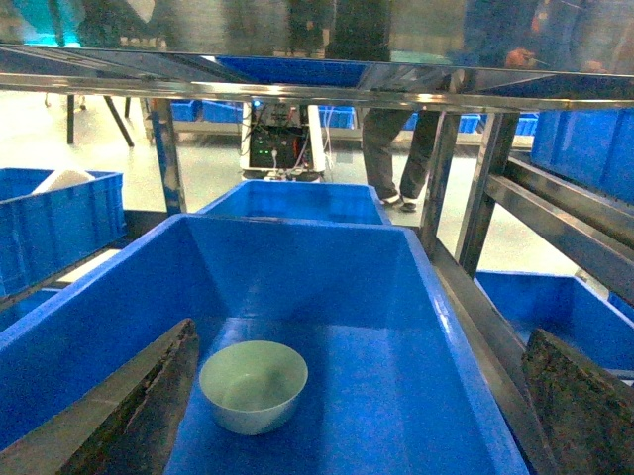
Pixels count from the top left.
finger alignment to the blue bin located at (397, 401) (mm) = 74 to the right, 334 down
